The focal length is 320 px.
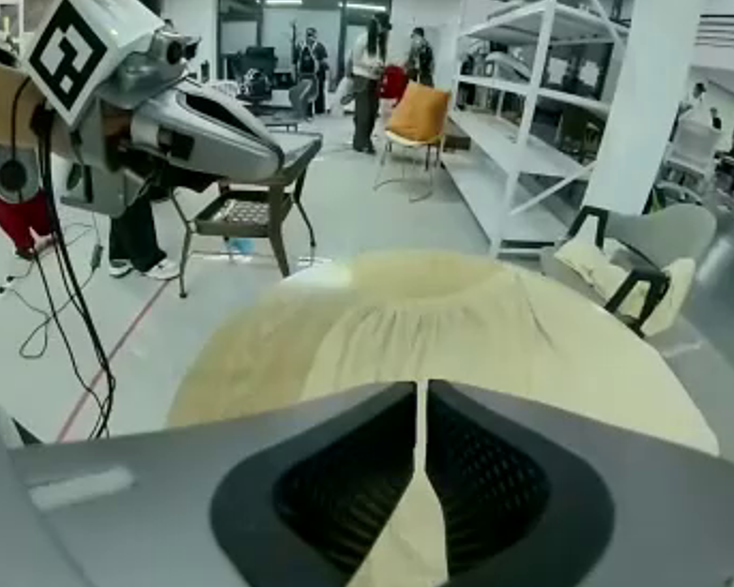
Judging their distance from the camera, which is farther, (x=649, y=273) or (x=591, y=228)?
(x=591, y=228)

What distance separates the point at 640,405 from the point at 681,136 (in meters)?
3.714

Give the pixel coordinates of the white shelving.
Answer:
[544, 54]

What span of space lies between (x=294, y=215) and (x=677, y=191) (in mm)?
3906

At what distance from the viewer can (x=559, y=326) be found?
0.405 m

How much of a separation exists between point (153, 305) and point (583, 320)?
5.655 feet

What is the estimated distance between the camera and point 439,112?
2.353 metres

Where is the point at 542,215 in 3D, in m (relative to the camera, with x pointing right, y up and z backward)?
(1.259, 0.534, -2.056)

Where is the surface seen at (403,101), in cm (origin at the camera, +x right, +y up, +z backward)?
(26.8, 160.6, -240.5)

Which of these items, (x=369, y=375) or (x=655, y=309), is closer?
(x=369, y=375)

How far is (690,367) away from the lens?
103.4 centimetres

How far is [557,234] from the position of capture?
1840mm

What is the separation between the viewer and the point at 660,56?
83.7 cm

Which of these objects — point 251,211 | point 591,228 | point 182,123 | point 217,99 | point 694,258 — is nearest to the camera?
point 182,123

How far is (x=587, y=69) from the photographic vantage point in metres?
4.797

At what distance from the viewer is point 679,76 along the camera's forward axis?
0.845 m

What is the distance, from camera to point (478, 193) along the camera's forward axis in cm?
238.9

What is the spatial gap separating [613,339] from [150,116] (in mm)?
566
